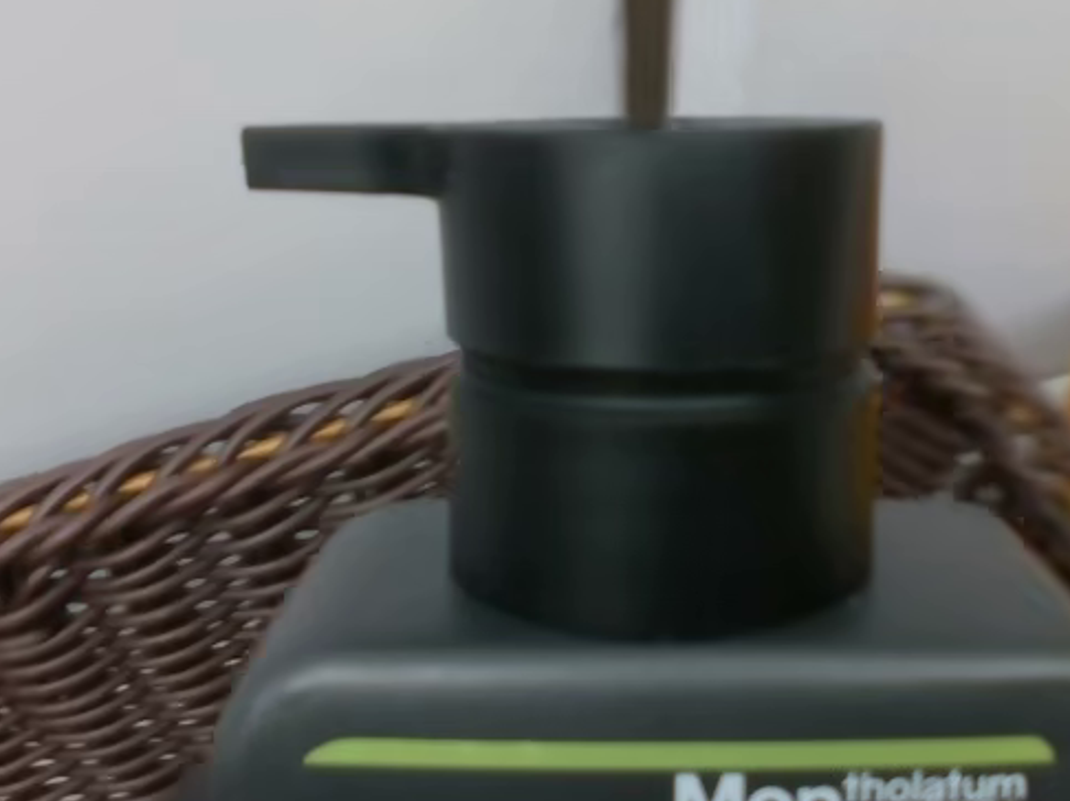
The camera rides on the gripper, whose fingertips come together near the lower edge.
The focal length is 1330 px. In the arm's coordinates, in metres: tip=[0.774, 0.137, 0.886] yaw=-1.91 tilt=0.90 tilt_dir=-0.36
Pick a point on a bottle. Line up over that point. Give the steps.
Bottle: at (668, 643)
Spot straight below the gripper: (650, 781)
Gap right in the picture ≈ 0.000 m
Gap up in the picture ≈ 0.001 m
Picture right, in the arm's axes = (cos(yaw), sin(yaw)) = (cos(-1.91), sin(-1.91)) = (-0.333, -0.943)
Picture up, in the arm's axes = (-sin(yaw), cos(yaw)) = (0.943, -0.333)
Move = gap right × picture right + gap up × picture up = 0.000 × (-0.333, -0.943) + 0.001 × (0.943, -0.333) = (0.001, 0.000) m
New position = tip + move = (0.774, 0.137) + (0.001, 0.000) = (0.775, 0.137) m
Length of the move = √(0.001² + 0.000²) = 0.001 m
Already lined up (within 0.02 m)? 0.001 < 0.02, so yes
